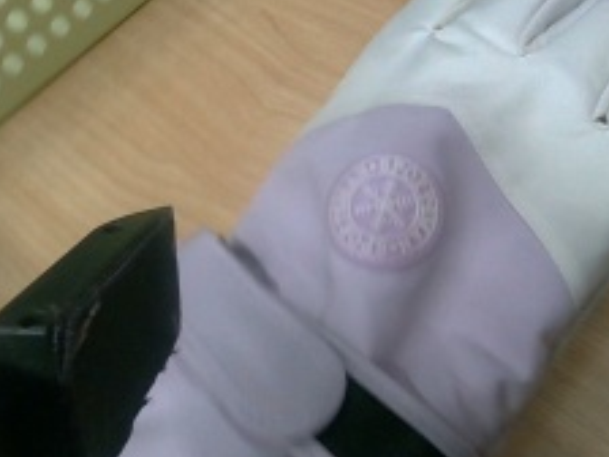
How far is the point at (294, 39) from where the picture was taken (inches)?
Approx. 11.6 inches
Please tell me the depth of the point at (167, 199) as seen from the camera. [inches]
Approx. 10.4 inches
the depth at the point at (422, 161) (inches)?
Approx. 5.7 inches
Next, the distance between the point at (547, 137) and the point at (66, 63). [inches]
Approx. 10.3 inches
